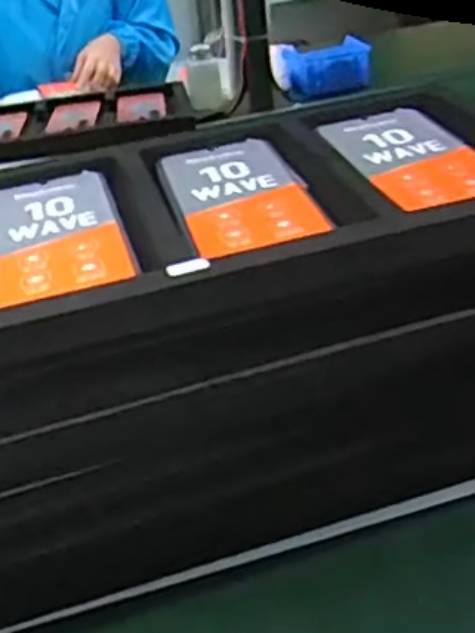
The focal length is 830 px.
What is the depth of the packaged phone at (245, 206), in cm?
50.9
